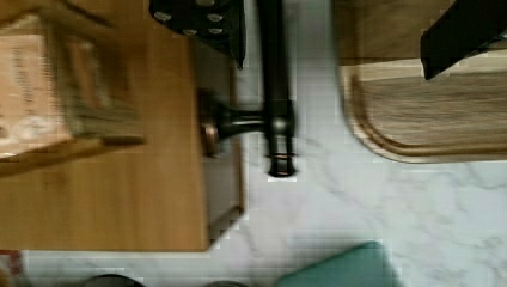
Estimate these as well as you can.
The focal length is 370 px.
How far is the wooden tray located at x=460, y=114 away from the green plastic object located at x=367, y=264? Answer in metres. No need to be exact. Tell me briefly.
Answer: They're about 0.15 m apart.
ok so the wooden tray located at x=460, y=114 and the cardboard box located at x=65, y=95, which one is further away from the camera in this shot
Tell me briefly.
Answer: The wooden tray, by depth.
